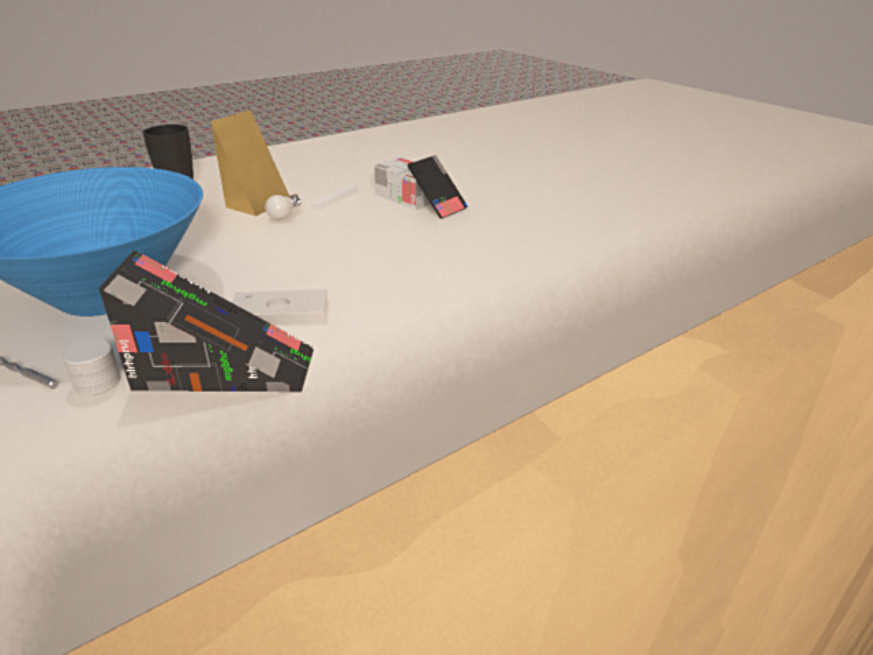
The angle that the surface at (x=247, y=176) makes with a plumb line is 26°.
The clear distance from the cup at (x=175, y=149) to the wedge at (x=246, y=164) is 6.0cm.
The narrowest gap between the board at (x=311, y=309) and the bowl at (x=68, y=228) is 6.1cm.
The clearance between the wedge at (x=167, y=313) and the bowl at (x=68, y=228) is 1.4cm.
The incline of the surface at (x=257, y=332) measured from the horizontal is 34°.
